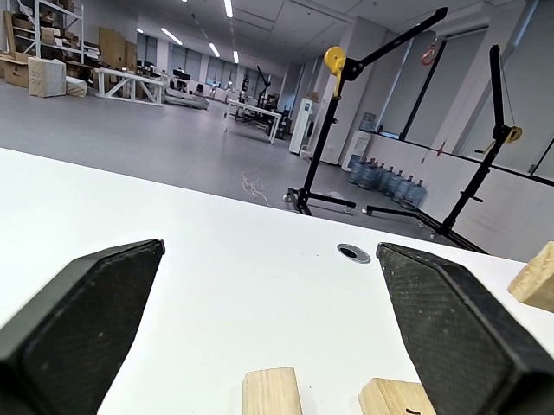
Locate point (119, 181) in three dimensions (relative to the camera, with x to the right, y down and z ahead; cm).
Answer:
(-26.4, -7.5, 44.3)

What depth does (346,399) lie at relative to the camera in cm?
20.6

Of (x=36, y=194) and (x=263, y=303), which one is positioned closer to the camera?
(x=263, y=303)

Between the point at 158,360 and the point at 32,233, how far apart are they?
0.21 metres

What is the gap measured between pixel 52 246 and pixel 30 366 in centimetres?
29.5

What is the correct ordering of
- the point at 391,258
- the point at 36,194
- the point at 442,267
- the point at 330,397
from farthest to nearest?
1. the point at 36,194
2. the point at 330,397
3. the point at 391,258
4. the point at 442,267

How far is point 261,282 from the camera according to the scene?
30.9 centimetres

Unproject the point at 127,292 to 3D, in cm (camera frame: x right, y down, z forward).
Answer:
(-4.2, 1.9, 7.5)

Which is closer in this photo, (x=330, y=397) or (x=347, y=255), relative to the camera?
(x=330, y=397)

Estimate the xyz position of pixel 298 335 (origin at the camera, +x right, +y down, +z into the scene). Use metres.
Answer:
(0.020, 0.104, 0.251)

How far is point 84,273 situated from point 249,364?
0.595ft

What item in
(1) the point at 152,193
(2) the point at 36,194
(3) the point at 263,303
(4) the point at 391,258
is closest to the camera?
(4) the point at 391,258

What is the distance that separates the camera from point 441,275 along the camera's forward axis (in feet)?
0.21

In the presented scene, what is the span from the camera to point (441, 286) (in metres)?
0.06

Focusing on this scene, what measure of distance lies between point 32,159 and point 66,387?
0.54 metres

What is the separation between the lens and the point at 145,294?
86 millimetres

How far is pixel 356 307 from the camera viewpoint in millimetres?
313

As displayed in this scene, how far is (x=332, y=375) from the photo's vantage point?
0.730 feet

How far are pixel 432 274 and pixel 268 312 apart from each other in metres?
0.22

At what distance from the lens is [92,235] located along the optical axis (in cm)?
30.2

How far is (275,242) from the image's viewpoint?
0.40 metres

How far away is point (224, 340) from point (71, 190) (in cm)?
33.0

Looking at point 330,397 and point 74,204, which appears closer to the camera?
point 330,397
